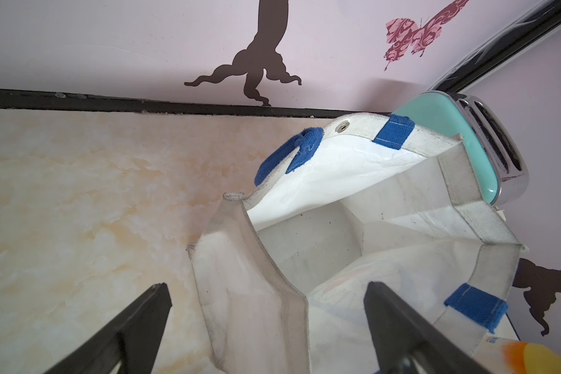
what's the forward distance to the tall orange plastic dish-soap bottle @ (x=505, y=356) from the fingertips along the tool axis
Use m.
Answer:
~0.070 meters.
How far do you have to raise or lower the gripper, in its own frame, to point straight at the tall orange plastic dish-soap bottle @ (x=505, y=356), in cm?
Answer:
Down by 20.0 centimeters.
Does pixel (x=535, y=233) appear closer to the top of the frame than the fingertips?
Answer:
Yes.
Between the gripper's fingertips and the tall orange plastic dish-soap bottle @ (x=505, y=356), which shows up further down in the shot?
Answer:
The tall orange plastic dish-soap bottle @ (x=505, y=356).
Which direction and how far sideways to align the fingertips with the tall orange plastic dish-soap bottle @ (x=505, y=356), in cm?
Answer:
Right by 28.0 centimeters.
